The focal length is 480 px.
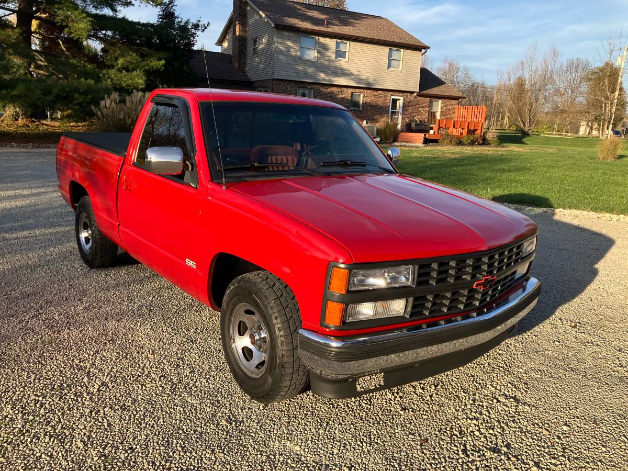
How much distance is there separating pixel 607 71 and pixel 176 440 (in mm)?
50994

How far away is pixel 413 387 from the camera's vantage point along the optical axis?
3.25 m

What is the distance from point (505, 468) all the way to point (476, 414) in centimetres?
47

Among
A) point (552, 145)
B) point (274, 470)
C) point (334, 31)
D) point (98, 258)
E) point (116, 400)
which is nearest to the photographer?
point (274, 470)

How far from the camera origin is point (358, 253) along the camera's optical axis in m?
2.36

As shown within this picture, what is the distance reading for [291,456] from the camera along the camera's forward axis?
2.52 m

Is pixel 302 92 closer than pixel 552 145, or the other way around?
pixel 302 92

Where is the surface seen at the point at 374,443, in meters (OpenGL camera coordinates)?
(0.33, -1.15, -2.66)

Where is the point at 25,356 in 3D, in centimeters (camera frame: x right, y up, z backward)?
(-204, -85, -340)

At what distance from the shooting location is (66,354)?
3.44 m

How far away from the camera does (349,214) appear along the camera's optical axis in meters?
2.74

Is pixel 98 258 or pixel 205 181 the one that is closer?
pixel 205 181

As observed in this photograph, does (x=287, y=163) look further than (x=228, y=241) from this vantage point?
Yes

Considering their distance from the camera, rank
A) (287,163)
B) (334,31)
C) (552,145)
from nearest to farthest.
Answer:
(287,163)
(334,31)
(552,145)

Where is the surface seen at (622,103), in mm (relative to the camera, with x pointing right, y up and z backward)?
(30704, 13099, -47781)

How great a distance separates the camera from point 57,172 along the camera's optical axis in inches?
237

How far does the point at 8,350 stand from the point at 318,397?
89.3 inches

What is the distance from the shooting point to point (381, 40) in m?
30.2

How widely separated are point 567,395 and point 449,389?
78 cm

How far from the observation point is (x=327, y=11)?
31.6 m

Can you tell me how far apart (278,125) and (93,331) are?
7.17ft

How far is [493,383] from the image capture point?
3322 millimetres

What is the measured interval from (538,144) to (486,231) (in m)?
38.4
